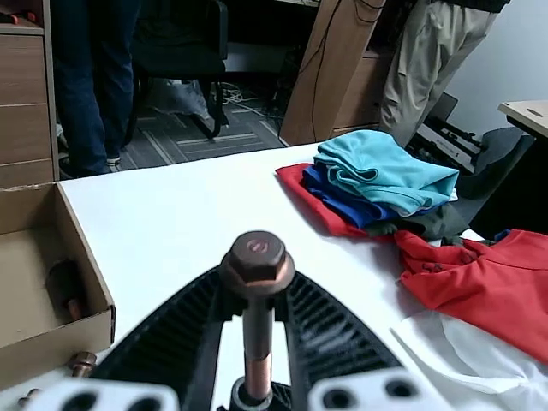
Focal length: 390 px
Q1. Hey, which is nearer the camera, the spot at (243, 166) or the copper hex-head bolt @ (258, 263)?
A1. the copper hex-head bolt @ (258, 263)

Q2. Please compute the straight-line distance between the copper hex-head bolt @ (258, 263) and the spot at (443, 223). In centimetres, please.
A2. ~48.4 cm

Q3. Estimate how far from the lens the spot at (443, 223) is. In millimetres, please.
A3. ~535 mm

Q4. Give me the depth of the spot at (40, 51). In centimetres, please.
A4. ~107.7 cm

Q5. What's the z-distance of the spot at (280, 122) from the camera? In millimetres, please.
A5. ~2594 mm

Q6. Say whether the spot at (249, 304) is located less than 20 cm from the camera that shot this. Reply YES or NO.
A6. YES

